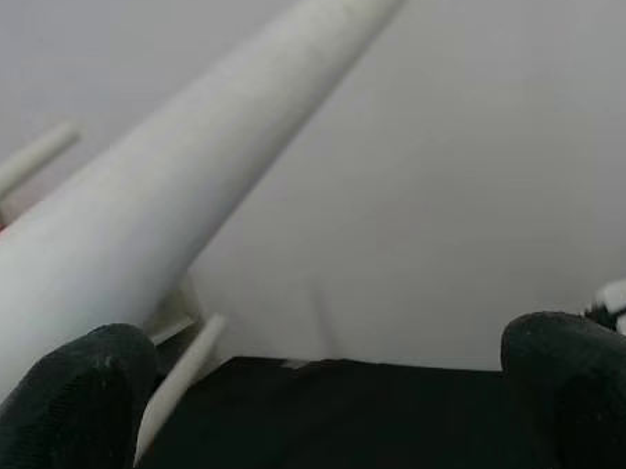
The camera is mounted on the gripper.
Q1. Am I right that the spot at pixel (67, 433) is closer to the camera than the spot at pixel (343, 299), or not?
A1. yes

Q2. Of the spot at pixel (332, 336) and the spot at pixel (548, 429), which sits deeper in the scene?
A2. the spot at pixel (332, 336)

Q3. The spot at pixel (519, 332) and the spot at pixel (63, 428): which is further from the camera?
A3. the spot at pixel (519, 332)

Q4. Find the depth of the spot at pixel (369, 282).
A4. ~79.9 centimetres

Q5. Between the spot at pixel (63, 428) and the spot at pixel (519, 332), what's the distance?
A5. ~7.2 centimetres

